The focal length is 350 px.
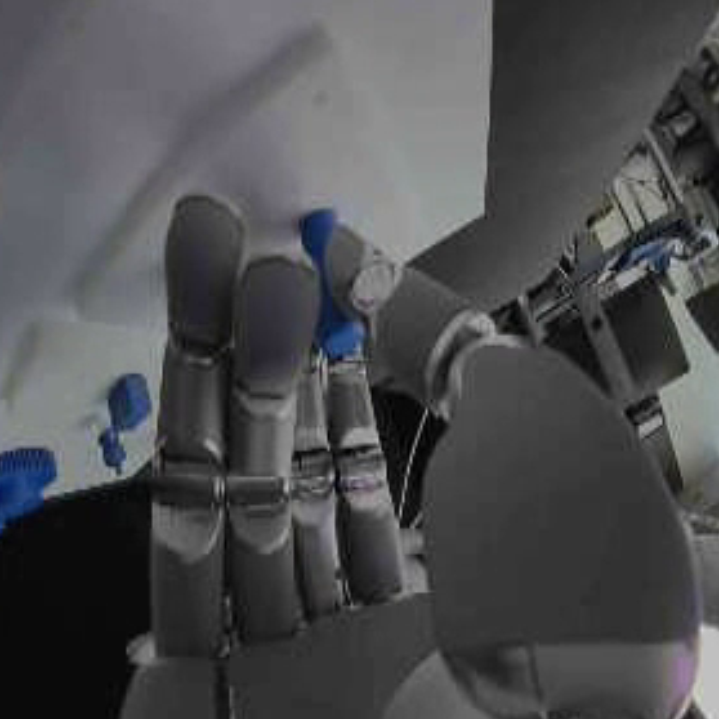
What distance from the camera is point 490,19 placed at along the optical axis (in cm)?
8.9

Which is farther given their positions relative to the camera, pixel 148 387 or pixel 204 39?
pixel 148 387

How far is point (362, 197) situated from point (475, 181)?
0.073 meters

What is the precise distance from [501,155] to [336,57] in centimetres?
12.0

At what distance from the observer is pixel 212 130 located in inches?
3.35

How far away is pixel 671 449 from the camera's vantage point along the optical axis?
2388mm

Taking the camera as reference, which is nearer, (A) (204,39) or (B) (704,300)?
(A) (204,39)

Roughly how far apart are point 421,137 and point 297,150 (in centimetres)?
5.2

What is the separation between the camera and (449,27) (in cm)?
8.8

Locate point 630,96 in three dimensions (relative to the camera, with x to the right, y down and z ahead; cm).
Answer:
(15.6, -13.3, 14.8)

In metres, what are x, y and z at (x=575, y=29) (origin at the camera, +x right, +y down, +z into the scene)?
(0.082, -0.110, 0.100)

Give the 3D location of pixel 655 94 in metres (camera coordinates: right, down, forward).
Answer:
(0.184, -0.145, 0.150)

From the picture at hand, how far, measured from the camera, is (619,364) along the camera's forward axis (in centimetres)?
90.6

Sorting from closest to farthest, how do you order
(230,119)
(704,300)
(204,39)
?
(204,39)
(230,119)
(704,300)

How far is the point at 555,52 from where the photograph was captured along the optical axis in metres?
0.111

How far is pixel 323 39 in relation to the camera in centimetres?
7.8

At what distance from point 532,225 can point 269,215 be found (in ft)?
0.830

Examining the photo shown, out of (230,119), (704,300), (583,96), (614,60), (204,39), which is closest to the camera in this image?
(204,39)

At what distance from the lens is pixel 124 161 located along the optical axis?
0.077 meters

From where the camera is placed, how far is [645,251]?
843mm

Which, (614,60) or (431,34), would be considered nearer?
(431,34)

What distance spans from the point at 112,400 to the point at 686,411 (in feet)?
12.399

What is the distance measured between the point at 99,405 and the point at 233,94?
16.3 cm
